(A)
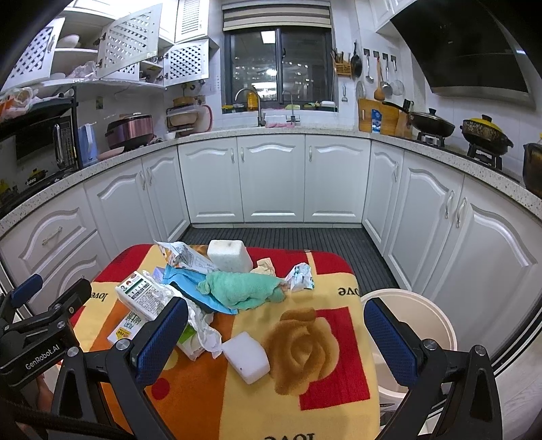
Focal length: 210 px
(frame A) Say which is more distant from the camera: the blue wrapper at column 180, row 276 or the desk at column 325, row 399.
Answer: the blue wrapper
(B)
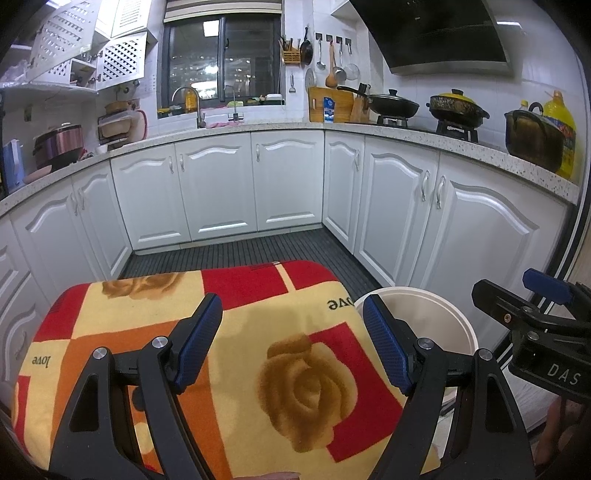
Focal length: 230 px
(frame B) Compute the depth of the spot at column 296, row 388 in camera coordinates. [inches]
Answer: 7.9 inches
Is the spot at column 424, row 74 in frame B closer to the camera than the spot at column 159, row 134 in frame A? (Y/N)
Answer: Y
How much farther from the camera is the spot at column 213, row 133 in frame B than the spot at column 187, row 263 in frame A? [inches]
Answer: 32.7 inches
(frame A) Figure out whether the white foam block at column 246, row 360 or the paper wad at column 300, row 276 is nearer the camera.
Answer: the white foam block
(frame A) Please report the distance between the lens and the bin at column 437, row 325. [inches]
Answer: 13.1 inches
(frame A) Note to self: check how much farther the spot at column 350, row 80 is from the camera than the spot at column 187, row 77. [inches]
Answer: 7.9 inches
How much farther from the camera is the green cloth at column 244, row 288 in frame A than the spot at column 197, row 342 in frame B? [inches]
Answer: 8.3 inches
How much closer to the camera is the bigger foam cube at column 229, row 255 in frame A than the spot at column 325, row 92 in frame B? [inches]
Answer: 41.6 inches
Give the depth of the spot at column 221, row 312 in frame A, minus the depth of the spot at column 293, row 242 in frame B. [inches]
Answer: -47.4 inches
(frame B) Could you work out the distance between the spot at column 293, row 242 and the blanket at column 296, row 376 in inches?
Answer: 50.8 inches
